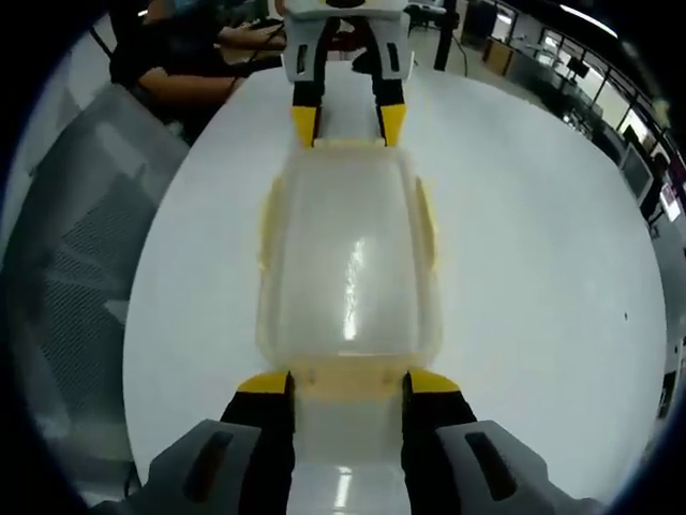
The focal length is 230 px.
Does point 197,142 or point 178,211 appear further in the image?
point 197,142

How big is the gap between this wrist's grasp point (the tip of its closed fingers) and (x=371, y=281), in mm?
45

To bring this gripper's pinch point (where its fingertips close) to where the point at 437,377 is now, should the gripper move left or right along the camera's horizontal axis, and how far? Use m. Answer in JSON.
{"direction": "right", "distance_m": 0.031}

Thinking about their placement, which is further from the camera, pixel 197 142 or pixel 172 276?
pixel 197 142

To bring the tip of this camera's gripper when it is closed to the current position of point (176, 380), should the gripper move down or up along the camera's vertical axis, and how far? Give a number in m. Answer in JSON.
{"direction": "down", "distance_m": 0.030}

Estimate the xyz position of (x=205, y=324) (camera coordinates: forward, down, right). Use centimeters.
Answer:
(13.2, 4.2, -9.9)

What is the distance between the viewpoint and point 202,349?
12.6 cm

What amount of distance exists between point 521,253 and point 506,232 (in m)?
0.023

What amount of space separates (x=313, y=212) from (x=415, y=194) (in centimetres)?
7.7

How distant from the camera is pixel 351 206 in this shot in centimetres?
15.5

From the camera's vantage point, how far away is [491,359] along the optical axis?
0.121 metres

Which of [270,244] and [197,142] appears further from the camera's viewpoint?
[197,142]

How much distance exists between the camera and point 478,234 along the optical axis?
0.158m

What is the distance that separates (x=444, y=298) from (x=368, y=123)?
0.192 m

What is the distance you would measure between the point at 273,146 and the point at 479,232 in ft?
0.674

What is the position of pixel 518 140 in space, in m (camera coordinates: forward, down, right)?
(0.221, -0.180, 0.249)

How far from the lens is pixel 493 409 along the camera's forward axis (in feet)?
0.352

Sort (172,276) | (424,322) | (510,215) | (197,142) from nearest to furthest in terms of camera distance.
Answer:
(424,322) → (172,276) → (510,215) → (197,142)

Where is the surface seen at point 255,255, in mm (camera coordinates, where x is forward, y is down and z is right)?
(151, -6, -64)

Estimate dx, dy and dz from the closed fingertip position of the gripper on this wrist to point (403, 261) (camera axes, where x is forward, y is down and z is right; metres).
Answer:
(0.010, -0.057, 0.024)

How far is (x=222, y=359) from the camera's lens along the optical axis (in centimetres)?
12.4

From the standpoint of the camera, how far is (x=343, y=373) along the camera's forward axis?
0.371 ft

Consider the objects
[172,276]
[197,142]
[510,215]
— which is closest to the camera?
[172,276]

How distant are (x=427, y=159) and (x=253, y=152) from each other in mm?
170

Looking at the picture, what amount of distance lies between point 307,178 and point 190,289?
12.5 cm

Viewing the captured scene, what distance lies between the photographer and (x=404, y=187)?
0.530 ft

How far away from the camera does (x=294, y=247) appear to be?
0.470 feet
